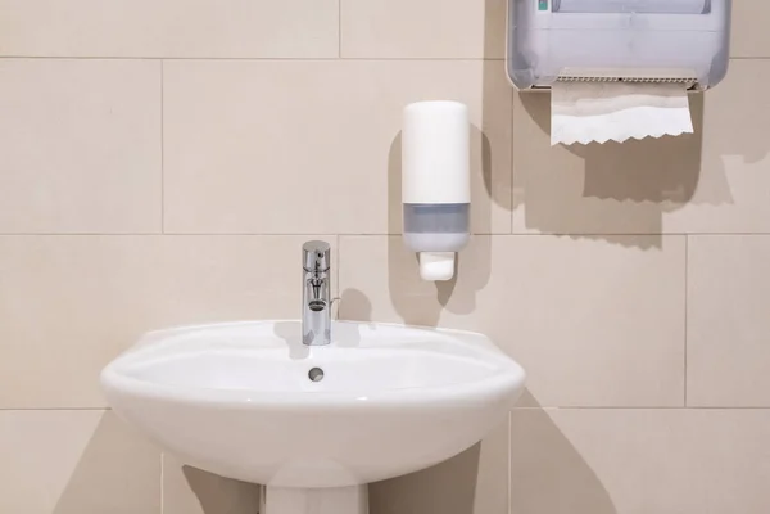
Which lies at a shorter distance from the camera: the white paper towel sheet or the sink rim?
Answer:
the sink rim
Need the white paper towel sheet's length. (in m)
Answer:
0.22 m
Find the distance between the white soap dispenser at <435, 184> and the camera. (in m)
Answer:
1.94 m
Quick one: is the white soap dispenser at <435, 184> under 0.2 m wide? Reply YES or NO.
Answer:
YES
